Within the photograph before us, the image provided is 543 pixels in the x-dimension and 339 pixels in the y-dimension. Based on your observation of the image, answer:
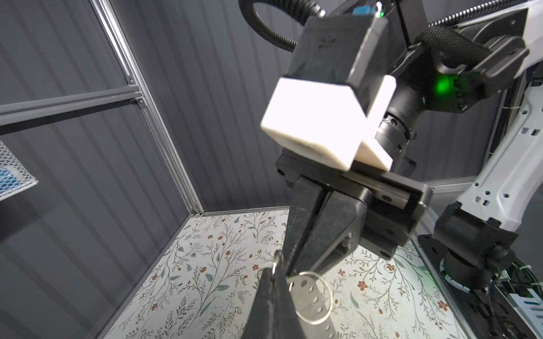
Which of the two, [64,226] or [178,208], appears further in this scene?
[178,208]

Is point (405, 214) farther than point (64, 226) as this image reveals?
No

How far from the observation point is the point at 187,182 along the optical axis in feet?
2.508

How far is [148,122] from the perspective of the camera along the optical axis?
647mm

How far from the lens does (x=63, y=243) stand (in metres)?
0.410

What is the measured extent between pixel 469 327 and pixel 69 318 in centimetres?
76.0

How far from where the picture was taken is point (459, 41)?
140 mm

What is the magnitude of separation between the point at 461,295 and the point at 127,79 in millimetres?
945

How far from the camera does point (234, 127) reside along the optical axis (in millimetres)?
633

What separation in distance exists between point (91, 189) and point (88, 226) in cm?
8.2

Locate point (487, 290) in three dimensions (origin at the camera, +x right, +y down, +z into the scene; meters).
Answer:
(0.375, 0.196, 0.330)

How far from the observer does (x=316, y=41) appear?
69 millimetres

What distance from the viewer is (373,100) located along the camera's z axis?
0.078 metres

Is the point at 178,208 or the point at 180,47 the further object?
the point at 178,208

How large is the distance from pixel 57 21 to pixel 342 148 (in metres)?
0.707

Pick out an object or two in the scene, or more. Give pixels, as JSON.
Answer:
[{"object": "keyring plate", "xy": [316, 300]}]

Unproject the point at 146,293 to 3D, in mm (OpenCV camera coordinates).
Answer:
(-327, 304, 498)

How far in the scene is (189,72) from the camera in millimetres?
578
